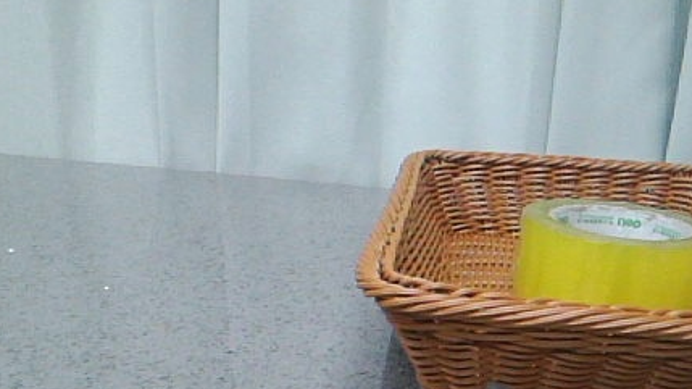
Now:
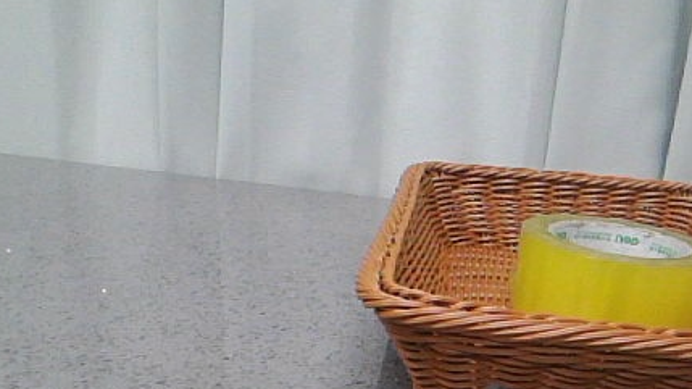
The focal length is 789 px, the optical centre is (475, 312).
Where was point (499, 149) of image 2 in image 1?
[499, 135]
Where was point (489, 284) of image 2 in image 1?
[492, 272]
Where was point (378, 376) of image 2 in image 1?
[381, 366]
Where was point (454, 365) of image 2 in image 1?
[456, 353]
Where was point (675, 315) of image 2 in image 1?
[678, 297]
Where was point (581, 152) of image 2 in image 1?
[582, 136]
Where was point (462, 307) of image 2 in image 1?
[462, 294]
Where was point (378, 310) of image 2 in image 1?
[378, 299]
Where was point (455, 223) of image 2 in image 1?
[457, 211]
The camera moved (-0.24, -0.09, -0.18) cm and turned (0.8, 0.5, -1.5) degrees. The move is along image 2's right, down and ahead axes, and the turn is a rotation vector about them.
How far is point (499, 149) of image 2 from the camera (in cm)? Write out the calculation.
Match in image 1: (499, 135)
Lens distortion: small
Corrected for the turn = (499, 135) rotated by (-0.8, -0.5, 1.5) degrees = (497, 147)
Shift in x = 497 − 499 = -2 px, too small to triangulate
Depth ≈ 76.8 cm
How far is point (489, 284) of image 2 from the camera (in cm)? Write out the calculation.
Match in image 1: (492, 272)
Lens distortion: small
Corrected for the turn = (492, 272) rotated by (-0.8, -0.5, 1.5) degrees = (486, 283)
Shift in x = 486 − 489 = -3 px, too small to triangulate
Depth ≈ 52.6 cm
